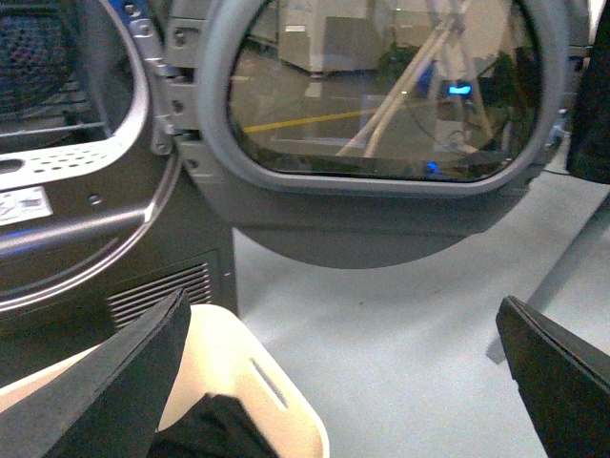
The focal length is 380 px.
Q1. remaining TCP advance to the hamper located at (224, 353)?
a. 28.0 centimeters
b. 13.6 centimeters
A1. a

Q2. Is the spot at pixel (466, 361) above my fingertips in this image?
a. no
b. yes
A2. a

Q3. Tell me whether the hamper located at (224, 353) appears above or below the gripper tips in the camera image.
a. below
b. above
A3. a

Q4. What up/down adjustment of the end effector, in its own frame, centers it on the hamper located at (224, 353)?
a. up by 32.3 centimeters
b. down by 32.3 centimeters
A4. b

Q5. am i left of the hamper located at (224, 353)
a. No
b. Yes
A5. a

